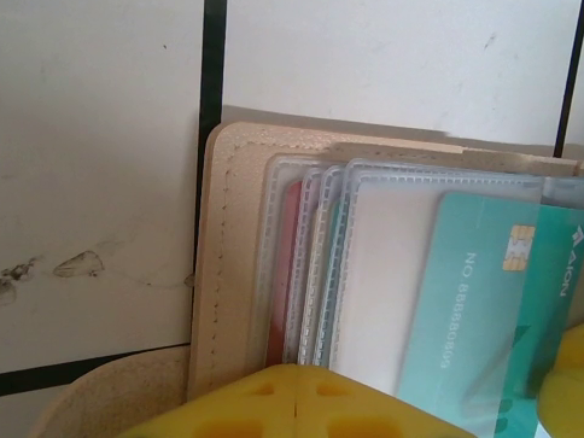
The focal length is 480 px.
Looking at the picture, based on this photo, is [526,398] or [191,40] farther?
[526,398]

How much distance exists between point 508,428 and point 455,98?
87 mm

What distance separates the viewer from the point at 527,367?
0.406ft

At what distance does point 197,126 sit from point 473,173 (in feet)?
0.195

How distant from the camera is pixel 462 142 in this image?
0.110 metres

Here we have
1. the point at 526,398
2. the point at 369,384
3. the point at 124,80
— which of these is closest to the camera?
the point at 124,80

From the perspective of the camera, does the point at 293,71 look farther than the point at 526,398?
No

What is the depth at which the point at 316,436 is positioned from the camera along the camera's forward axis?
6.6 cm

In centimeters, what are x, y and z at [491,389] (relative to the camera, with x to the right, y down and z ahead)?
(5.0, 4.2, 11.9)

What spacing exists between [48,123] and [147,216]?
0.020 metres

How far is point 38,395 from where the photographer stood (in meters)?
0.077

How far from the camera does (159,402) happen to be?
0.086 metres

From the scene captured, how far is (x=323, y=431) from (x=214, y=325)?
0.028 meters

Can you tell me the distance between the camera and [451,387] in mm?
112

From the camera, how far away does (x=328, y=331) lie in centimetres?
9.3

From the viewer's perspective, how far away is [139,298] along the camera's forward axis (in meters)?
0.081

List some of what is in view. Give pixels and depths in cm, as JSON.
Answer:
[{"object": "card holder", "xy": [225, 261], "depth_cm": 8.4}, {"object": "red card", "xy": [285, 270], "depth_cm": 8.8}]

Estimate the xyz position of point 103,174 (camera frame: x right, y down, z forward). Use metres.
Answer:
(-0.029, -0.007, 0.074)
